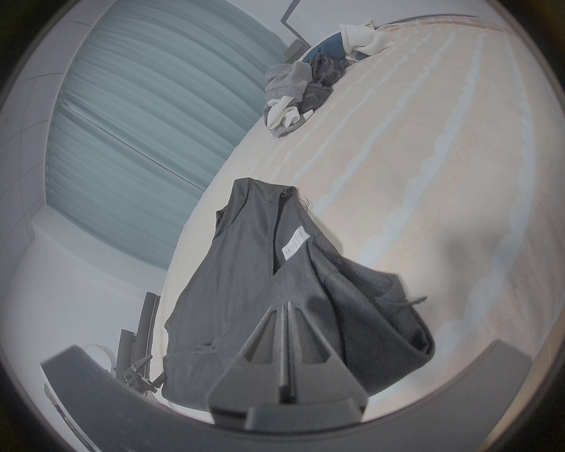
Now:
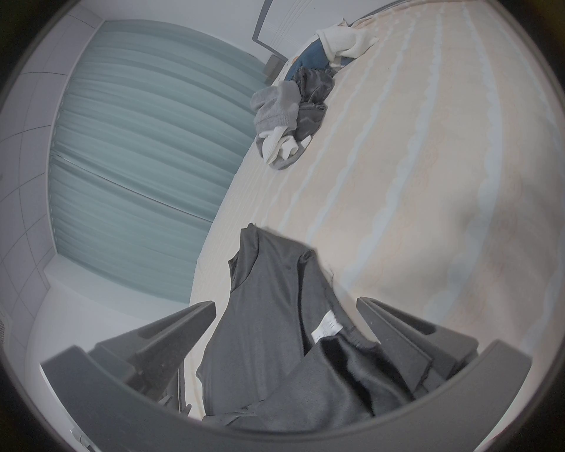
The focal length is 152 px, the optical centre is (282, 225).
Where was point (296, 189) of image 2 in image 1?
[291, 149]
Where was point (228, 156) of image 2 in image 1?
[233, 128]
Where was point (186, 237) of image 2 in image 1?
[177, 202]
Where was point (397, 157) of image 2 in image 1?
[376, 122]
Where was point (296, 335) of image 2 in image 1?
[267, 262]
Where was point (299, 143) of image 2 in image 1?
[301, 115]
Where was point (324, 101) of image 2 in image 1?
[332, 86]
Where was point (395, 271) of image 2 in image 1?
[360, 195]
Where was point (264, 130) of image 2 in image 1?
[272, 98]
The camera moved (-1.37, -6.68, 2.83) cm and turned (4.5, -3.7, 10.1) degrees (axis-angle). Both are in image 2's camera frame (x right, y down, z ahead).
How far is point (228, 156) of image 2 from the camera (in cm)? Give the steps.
Match in image 1: (233, 128)
Lens distortion: too large to triangulate
Depth ≈ 138.9 cm
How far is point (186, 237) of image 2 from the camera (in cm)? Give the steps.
Match in image 1: (177, 202)
Lens distortion: too large to triangulate
Depth ≈ 162.7 cm
